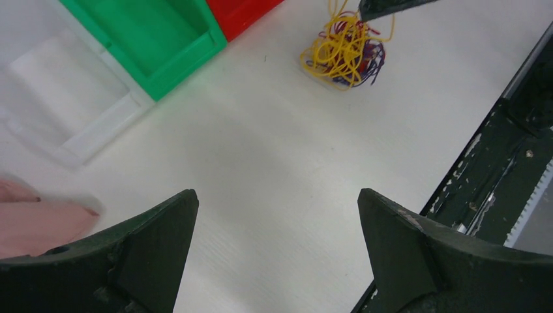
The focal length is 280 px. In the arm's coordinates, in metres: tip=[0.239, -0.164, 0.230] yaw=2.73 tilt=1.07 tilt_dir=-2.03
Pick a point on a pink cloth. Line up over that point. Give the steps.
Pink cloth: at (45, 224)
Where the gripper would land: (262, 203)
Gap right in the image: about -0.229 m
Gap up in the image: about -0.023 m
Image right, in the arm's axes = (cos(yaw), sin(yaw)) = (cos(2.73), sin(2.73)) = (-0.916, 0.400)
Image up, in the arm's axes = (-sin(yaw), cos(yaw)) = (-0.400, -0.916)
Move = gap right * image right + gap up * image up = -0.229 * (-0.916, 0.400) + (-0.023) * (-0.400, -0.916) = (0.219, -0.071) m
Goal = tip + move = (0.239, -0.164) + (0.219, -0.071) = (0.458, -0.235) m
Length of the move = sqrt(0.219^2 + (-0.071)^2) = 0.230 m
Already lined up (within 0.02 m)? 0.230 >= 0.02, so no
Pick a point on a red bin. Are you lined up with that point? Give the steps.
Red bin: at (237, 13)
Where the gripper would land: (262, 203)
Gap right in the image: about -0.036 m
Gap up in the image: about 0.235 m
Image right, in the arm's axes = (cos(yaw), sin(yaw)) = (cos(2.73), sin(2.73)) = (-0.916, 0.400)
Image up, in the arm's axes = (-sin(yaw), cos(yaw)) = (-0.400, -0.916)
Move = gap right * image right + gap up * image up = -0.036 * (-0.916, 0.400) + 0.235 * (-0.400, -0.916) = (-0.061, -0.230) m
Goal = tip + move = (0.239, -0.164) + (-0.061, -0.230) = (0.178, -0.394) m
Length of the move = sqrt((-0.061)^2 + (-0.230)^2) = 0.238 m
Lined up (within 0.02 m)? 0.238 >= 0.02, so no
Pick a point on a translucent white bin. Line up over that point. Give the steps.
Translucent white bin: at (74, 99)
Where the gripper would land: (262, 203)
Gap right in the image: about -0.242 m
Gap up in the image: about 0.130 m
Image right, in the arm's axes = (cos(yaw), sin(yaw)) = (cos(2.73), sin(2.73)) = (-0.916, 0.400)
Image up, in the arm's axes = (-sin(yaw), cos(yaw)) = (-0.400, -0.916)
Move = gap right * image right + gap up * image up = -0.242 * (-0.916, 0.400) + 0.130 * (-0.400, -0.916) = (0.170, -0.216) m
Goal = tip + move = (0.239, -0.164) + (0.170, -0.216) = (0.409, -0.380) m
Length of the move = sqrt(0.170^2 + (-0.216)^2) = 0.275 m
Already lined up (within 0.02 m)? 0.275 >= 0.02, so no
